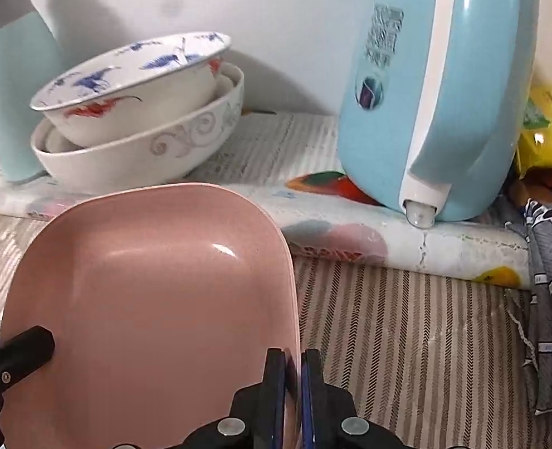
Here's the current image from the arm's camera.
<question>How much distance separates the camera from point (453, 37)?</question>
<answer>approx. 11.4 cm</answer>
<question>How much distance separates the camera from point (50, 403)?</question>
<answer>approx. 12.3 cm</answer>
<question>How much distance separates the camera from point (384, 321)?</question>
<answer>approx. 20.1 cm</answer>
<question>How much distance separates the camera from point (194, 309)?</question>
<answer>approx. 15.2 cm</answer>
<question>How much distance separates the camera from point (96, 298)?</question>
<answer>approx. 16.0 cm</answer>
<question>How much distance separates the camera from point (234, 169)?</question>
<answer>approx. 30.3 cm</answer>
